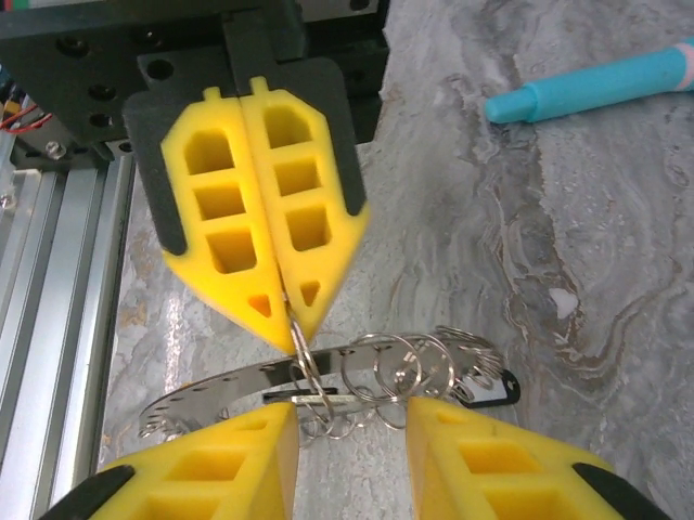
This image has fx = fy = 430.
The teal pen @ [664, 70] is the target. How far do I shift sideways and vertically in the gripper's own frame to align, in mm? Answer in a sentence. To line the gripper up with the teal pen @ [664, 70] in its own frame, it should move 257 mm to the right and 66 mm up.
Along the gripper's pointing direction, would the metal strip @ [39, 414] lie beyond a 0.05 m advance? Yes.
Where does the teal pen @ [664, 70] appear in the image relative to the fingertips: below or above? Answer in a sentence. The teal pen @ [664, 70] appears above the fingertips in the image.
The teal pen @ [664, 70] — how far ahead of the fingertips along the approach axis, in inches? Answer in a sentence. Moving straight along its axis, the tool tip reaches the level of the teal pen @ [664, 70] after 12.0 in.
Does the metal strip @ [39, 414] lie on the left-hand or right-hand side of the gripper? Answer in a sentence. With respect to the fingers, the metal strip @ [39, 414] is located on the left.
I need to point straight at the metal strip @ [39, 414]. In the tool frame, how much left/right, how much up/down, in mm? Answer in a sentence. Aligning the claw with the metal strip @ [39, 414] in the gripper frame takes 179 mm to the left and 112 mm down.
